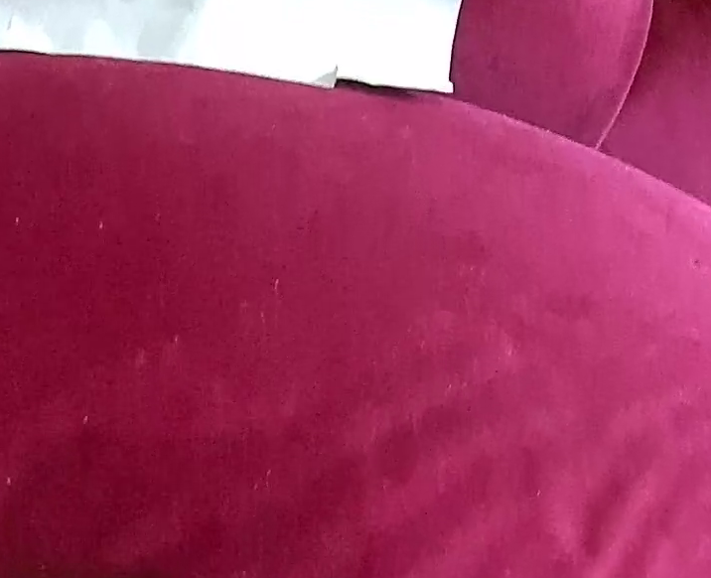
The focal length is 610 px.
The range from the camera to pixel (653, 427) is 20.7cm.
The range from the camera to pixel (504, 72) is 34.8cm.
The range from the camera to pixel (321, 373) is 17.8cm.
The range from the camera to the crimson velvet seat cushion seen at (392, 399) is 18.0cm.
